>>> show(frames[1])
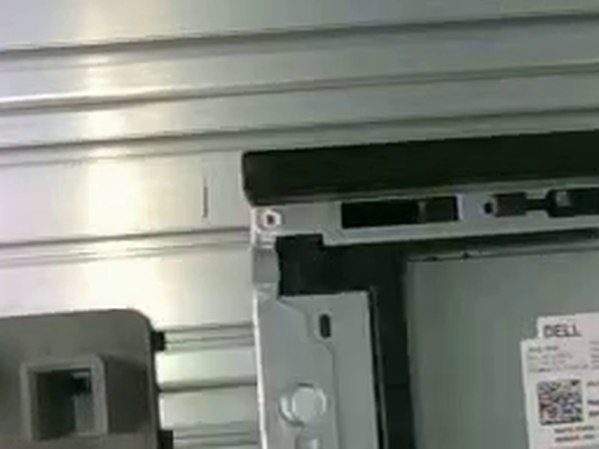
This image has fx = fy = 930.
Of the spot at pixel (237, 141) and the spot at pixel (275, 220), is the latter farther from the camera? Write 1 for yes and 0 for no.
0
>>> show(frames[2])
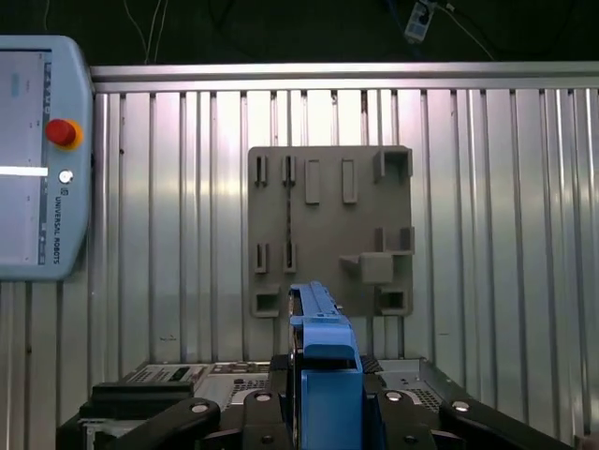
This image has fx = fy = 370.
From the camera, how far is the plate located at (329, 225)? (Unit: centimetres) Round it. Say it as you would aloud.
Forty-seven centimetres.
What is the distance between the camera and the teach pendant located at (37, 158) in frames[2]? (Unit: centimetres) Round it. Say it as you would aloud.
Forty-five centimetres.
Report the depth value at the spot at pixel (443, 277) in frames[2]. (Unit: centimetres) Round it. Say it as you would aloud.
Forty-eight centimetres.
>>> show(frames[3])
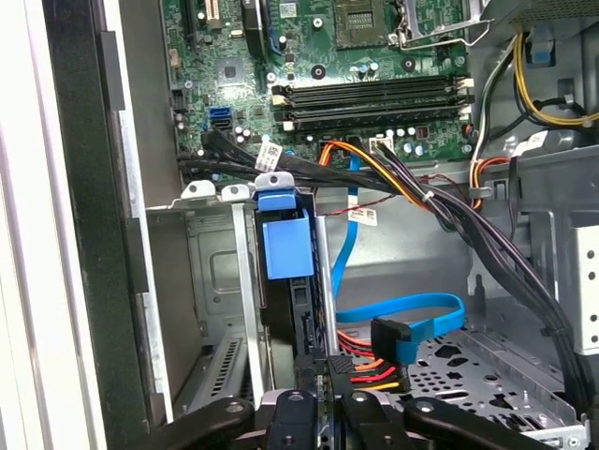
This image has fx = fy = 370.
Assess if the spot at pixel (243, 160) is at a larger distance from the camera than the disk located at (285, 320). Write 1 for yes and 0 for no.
1
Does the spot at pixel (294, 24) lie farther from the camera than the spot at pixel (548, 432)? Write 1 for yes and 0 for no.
1
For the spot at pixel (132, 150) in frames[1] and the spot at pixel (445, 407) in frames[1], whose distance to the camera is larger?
The spot at pixel (132, 150) in frames[1].
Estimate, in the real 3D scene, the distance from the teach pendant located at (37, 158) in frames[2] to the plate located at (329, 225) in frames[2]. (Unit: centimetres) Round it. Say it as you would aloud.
Thirty-seven centimetres.
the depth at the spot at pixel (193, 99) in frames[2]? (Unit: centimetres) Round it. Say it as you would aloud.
Forty-nine centimetres.
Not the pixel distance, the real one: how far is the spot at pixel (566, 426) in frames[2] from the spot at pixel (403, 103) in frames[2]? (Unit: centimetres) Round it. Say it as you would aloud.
Forty-seven centimetres.
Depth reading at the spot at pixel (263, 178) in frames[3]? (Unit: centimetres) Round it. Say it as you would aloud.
Seventeen centimetres.
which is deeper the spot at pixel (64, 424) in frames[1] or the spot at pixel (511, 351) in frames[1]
The spot at pixel (64, 424) in frames[1].
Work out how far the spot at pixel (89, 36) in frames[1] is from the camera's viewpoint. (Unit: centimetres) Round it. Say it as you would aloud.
Forty centimetres.
